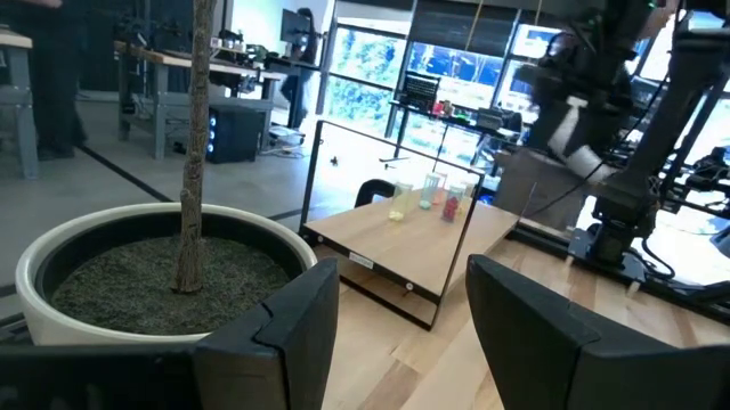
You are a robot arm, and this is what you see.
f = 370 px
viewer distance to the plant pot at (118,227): 197 mm
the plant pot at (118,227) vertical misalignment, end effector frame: down: 21 mm
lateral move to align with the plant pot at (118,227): left: 145 mm
